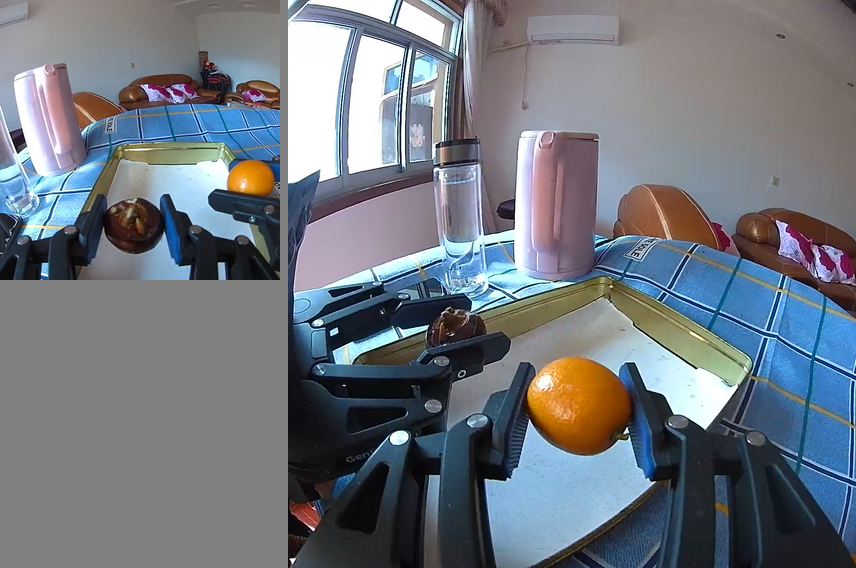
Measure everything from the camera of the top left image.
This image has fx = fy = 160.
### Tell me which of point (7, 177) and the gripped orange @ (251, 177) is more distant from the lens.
Point (7, 177).

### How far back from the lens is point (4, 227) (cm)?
16.0 centimeters.

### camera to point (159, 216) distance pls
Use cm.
9.4 centimeters.

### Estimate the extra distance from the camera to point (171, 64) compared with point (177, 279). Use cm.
325.6 centimeters.

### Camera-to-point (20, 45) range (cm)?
149.1 centimeters.

